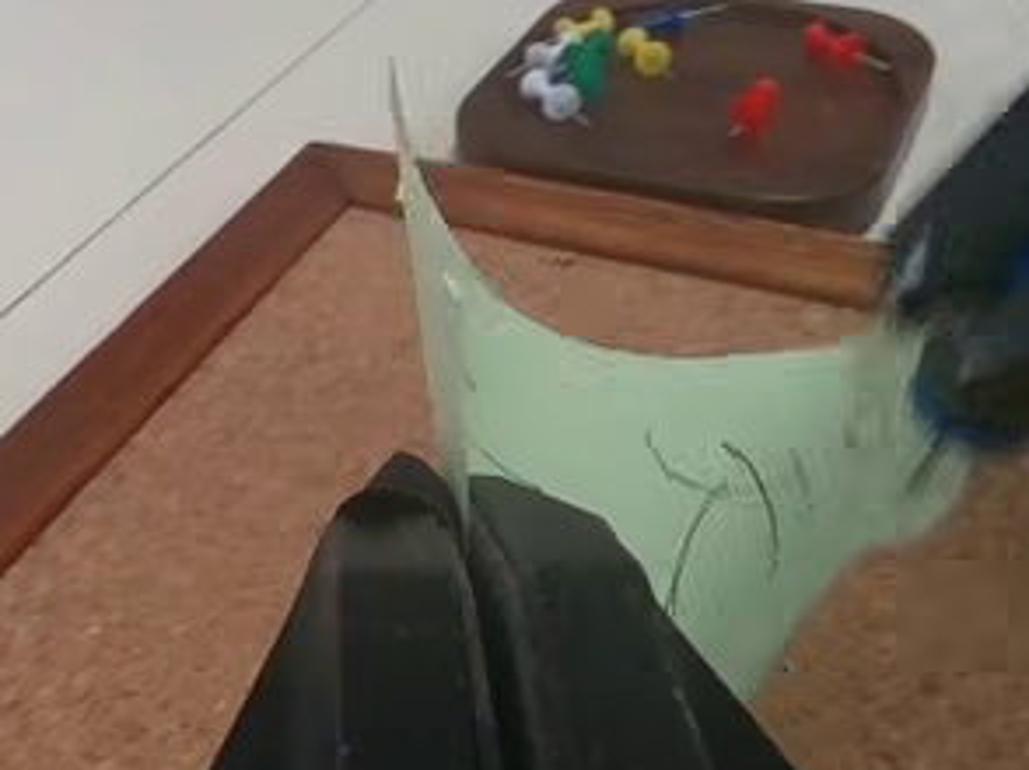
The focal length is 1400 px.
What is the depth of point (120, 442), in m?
0.217
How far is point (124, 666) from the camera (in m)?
0.182
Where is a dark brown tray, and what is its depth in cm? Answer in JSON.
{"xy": [831, 155], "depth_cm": 26.3}
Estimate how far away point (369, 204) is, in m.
0.265
